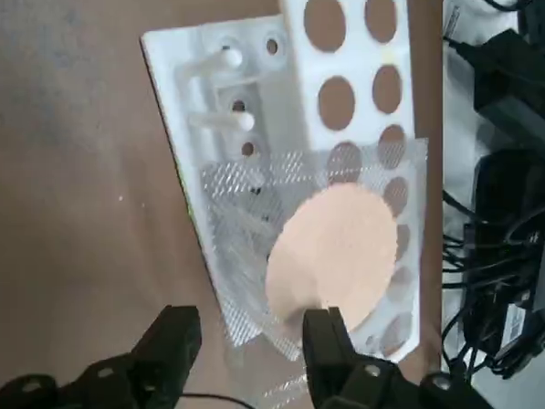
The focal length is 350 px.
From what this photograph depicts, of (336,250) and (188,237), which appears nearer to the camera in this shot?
(336,250)

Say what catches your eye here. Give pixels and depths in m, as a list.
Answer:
- perforated white test tube rack (347, 107): 0.157 m

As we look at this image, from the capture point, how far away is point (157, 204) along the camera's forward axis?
0.723 ft

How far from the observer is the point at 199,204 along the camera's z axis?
0.230m

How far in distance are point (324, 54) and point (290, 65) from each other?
0.015 m

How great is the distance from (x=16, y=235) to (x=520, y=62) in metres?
0.434

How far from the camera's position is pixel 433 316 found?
16.70 inches

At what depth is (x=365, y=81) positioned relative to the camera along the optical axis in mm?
160

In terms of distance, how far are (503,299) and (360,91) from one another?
1.290 ft

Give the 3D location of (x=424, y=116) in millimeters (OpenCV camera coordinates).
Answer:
(146, -85, 337)

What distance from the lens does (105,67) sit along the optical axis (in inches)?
7.48

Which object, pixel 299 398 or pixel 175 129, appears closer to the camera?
pixel 175 129

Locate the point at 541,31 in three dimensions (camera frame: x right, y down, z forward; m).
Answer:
(0.300, -0.193, 0.390)

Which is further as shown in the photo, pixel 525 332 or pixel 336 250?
pixel 525 332

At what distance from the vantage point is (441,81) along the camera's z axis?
1.113ft

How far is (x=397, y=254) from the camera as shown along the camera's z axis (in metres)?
0.200

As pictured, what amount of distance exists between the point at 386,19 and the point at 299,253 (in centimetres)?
11.3

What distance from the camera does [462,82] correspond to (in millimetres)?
369
